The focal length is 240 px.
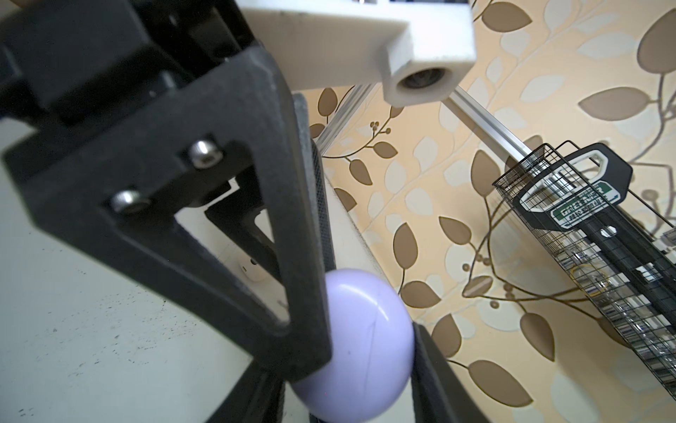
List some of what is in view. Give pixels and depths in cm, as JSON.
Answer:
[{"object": "case", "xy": [365, 348], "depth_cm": 8.2}]

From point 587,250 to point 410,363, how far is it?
1.297ft

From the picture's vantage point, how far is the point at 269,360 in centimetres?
7.1

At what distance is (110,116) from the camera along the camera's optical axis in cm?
5.8

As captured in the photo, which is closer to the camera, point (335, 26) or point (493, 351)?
point (335, 26)

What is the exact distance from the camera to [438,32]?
0.273 ft

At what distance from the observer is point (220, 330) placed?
0.221 ft

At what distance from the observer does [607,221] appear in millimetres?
320

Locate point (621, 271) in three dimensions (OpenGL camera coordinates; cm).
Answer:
(35.9, -8.2, -31.0)

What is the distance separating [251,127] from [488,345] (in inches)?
25.70

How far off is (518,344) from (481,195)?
303 millimetres

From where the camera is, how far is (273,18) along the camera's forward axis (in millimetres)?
78

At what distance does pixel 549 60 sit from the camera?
0.49 m

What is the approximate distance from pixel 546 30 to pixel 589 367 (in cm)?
62.7

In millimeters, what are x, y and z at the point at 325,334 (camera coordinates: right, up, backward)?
(-6, -37, -72)

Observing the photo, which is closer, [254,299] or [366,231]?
[254,299]

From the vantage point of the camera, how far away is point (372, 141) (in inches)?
28.81

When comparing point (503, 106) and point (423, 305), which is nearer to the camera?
point (503, 106)
